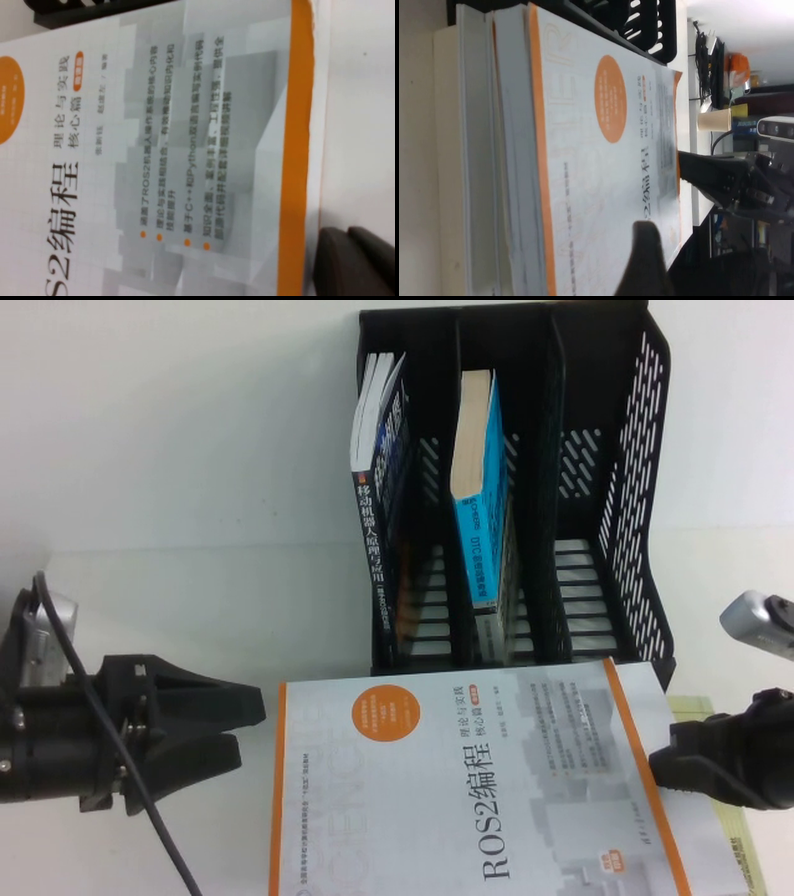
* **range to the paper cup at (x=714, y=121):** 121.0 cm
* **pixel (x=689, y=8) distance from lens:** 110.1 cm
* **closer to viewer pixel (x=440, y=19) vs pixel (x=703, y=181):** Pixel (x=440, y=19)
* **pixel (x=415, y=221) depth estimate:** 23.9 cm
